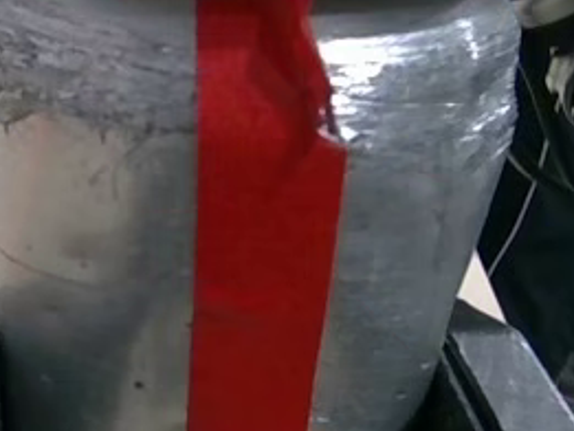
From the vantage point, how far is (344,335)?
0.065 metres

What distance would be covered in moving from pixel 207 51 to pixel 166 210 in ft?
0.036

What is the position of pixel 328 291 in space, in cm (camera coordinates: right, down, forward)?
(0.3, 0.5, 6.3)

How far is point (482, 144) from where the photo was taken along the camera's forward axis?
6.8 cm

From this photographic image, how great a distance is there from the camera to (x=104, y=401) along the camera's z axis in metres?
0.066

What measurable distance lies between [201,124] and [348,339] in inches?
0.78

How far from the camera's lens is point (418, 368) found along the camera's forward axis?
0.236 ft

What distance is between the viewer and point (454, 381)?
0.240ft

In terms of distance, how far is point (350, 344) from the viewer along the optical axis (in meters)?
0.066

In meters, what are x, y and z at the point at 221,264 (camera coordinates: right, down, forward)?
(-0.005, 0.003, 0.061)

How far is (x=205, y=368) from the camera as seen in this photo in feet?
0.209

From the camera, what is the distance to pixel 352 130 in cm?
6.0

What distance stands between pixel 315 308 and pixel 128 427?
18 mm

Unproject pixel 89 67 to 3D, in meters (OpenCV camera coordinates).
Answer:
(-0.014, -0.010, 0.058)

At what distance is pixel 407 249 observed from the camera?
0.214ft
